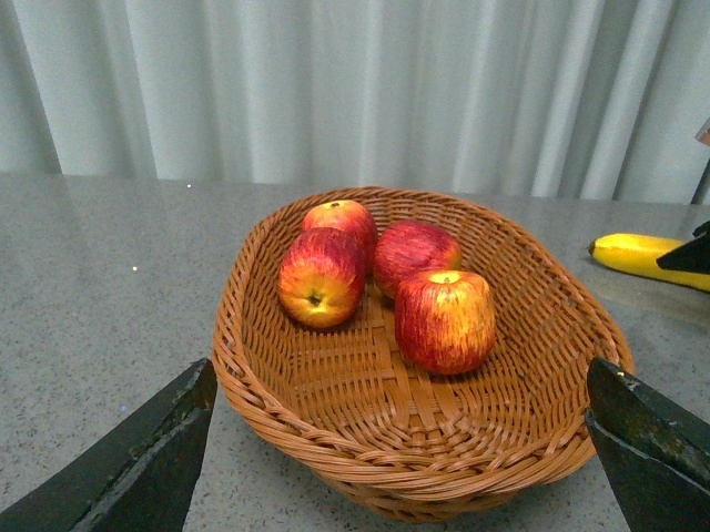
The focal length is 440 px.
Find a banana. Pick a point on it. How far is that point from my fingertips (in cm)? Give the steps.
Where the fingertips would meet: pixel (393, 366), depth: about 10.2 cm
Banana: pixel (625, 252), depth: about 44.4 cm
Ahead = object depth - fingertip depth = 44.4 - 10.2 = 34.2 cm
Right of the fingertips: about 26.5 cm
Down from the fingertips: about -4.2 cm
Straight-line distance = sqrt(ahead^2 + right^2 + down^2) = sqrt(34.2^2 + 26.5^2 + (-4.2)^2) = 43.5 cm
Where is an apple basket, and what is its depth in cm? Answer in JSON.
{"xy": [419, 446], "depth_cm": 24.9}
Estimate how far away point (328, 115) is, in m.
0.653
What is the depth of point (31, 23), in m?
0.570
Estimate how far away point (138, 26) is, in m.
0.561
